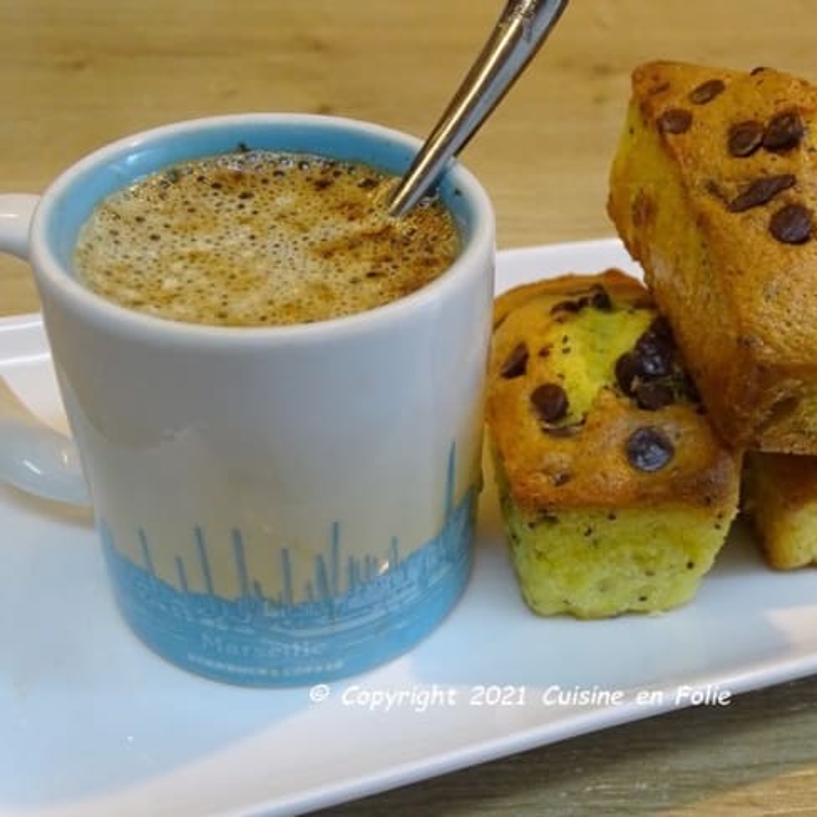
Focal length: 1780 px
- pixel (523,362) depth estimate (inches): 15.1
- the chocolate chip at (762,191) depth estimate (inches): 14.1
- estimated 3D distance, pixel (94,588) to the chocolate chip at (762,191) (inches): 6.2
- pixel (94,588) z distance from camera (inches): 14.4
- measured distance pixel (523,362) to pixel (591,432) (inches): 1.1
